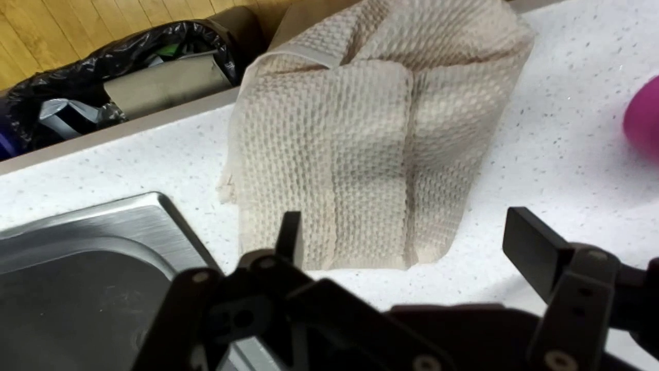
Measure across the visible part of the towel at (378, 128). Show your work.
True size: about 14.8 cm
Opposite edges: (243, 83), (480, 162)
Size in pixels = sqrt((480 - 243)^2 + (162 - 83)^2) = 250 px
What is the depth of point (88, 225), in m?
0.267
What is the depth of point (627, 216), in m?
0.293
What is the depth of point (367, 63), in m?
0.187
